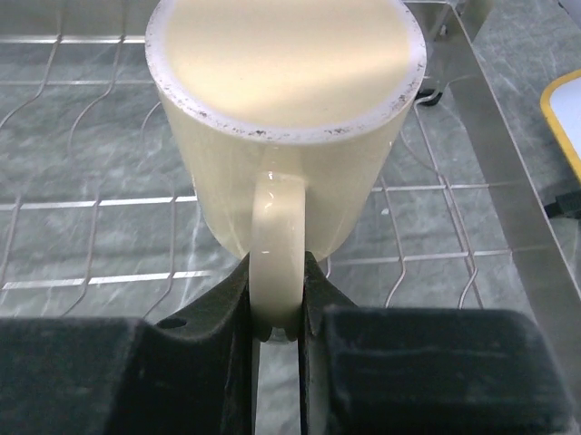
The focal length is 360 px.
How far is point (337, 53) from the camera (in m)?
0.10
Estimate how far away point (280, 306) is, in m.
0.10
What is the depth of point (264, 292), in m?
0.09
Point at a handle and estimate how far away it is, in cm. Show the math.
Pixel: (277, 246)
Endpoints: (274, 327), (280, 174)
Size in the image = √((280 - 274)² + (327 - 174)²) = 153 px
True size ≈ 4.2 cm
Distance from the camera = focal length · true size / size in the image = 360 · 4.2 / 153 = 9.9 cm
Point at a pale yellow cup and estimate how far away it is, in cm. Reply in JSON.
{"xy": [283, 190], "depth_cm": 9.7}
